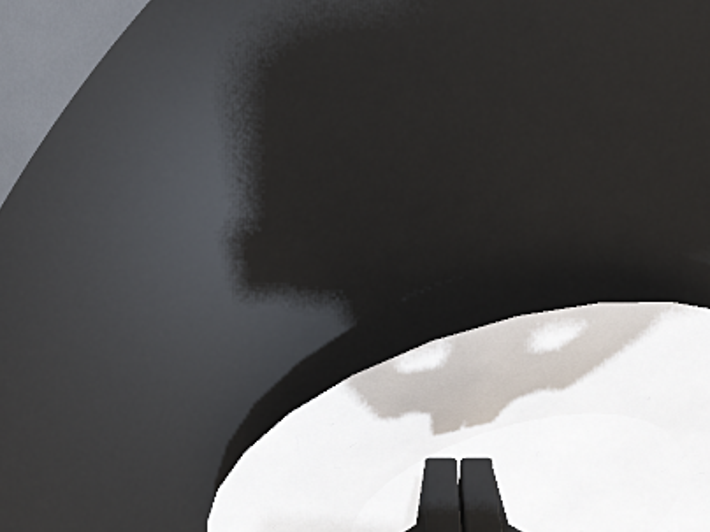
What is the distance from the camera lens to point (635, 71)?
11.5cm

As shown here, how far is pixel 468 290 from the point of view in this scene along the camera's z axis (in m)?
0.15

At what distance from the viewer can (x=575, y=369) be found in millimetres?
148

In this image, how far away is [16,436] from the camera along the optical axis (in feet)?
0.57

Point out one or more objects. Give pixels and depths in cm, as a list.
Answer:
- plate (563, 434): 17.4 cm

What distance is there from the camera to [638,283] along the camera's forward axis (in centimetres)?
14.7

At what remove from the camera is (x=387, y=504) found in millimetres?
189

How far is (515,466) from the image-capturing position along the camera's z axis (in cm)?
18.1
